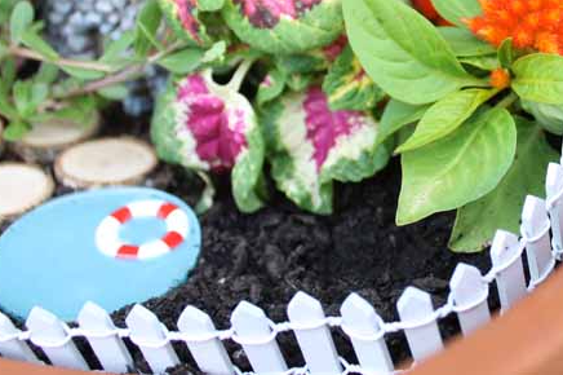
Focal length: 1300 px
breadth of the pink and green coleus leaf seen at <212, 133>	3.4cm.
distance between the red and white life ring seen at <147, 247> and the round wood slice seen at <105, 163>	5.4cm.
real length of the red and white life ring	3.3cm.
